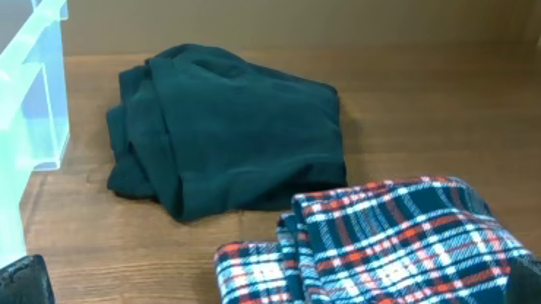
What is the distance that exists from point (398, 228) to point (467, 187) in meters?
0.08

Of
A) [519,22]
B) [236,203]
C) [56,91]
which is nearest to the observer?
[236,203]

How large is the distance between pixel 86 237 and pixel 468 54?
1.771 ft

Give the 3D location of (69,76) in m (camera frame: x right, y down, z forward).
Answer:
(-0.227, -0.086, 0.540)

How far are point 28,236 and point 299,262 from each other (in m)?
0.19

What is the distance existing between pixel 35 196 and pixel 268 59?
1.063 ft

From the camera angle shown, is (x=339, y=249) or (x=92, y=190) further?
(x=92, y=190)

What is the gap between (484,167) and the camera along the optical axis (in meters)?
0.42

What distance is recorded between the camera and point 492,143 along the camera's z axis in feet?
1.49

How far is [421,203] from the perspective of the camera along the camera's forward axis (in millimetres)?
308

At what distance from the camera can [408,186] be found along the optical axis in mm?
317

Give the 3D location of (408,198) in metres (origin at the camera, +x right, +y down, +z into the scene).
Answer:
(0.091, 0.030, 0.311)

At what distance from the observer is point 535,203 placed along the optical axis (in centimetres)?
38.3

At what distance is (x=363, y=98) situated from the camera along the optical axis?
20.54 inches

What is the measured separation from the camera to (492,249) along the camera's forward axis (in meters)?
0.28

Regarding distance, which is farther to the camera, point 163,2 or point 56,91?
point 163,2

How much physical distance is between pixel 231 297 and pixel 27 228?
16.8 centimetres

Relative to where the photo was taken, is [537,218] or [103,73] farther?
[103,73]

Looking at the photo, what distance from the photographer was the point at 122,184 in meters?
0.36

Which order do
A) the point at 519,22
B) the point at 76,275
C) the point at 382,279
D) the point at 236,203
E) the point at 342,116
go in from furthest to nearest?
the point at 519,22 → the point at 342,116 → the point at 236,203 → the point at 76,275 → the point at 382,279

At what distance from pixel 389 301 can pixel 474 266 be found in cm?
5.8

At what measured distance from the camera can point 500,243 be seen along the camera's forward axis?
0.946ft

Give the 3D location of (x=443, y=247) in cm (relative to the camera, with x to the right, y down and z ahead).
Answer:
(10.4, 5.7, 28.6)
